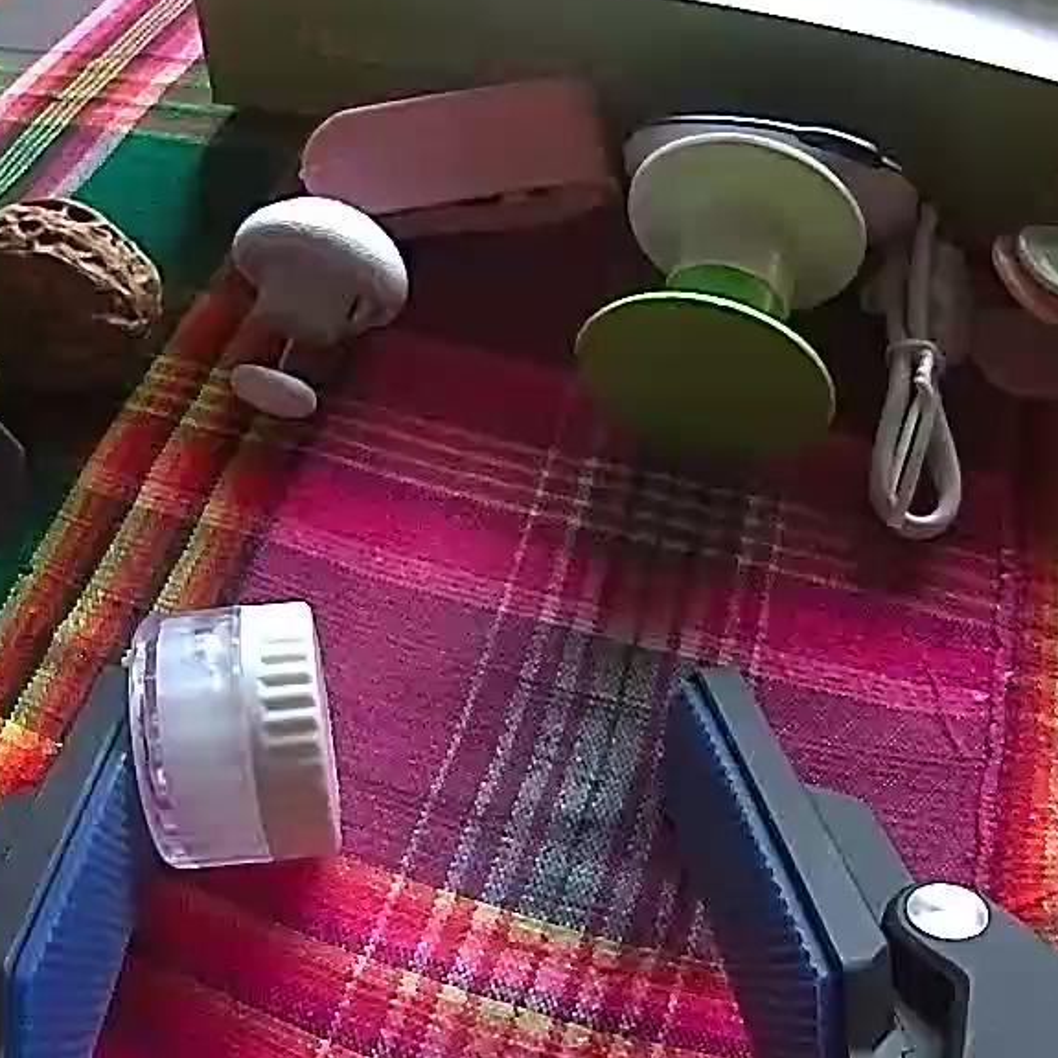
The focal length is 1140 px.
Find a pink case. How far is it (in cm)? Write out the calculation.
Position in the image: (462, 159)
Edge pixels: (302, 186), (604, 142)
Size in the image = sqrt((604 - 302)^2 + (186 - 142)^2) = 305 px
Real size: about 4.7 cm
Depth = focal length * real size / size in the image = 1140 * 4.7 / 305 = 17.6 cm
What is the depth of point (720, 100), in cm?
17.3
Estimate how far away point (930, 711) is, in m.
0.124
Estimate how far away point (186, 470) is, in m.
0.157
